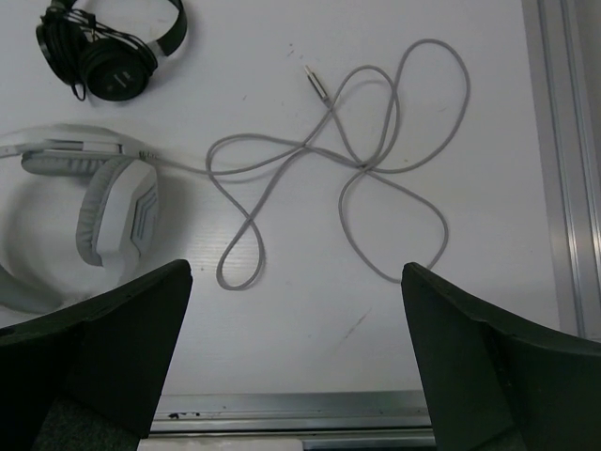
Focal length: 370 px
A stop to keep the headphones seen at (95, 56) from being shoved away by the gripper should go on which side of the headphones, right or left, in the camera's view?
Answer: left
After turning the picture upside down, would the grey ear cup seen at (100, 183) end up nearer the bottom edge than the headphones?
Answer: no
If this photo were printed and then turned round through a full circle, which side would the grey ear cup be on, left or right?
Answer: left
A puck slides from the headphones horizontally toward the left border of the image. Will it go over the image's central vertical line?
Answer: no
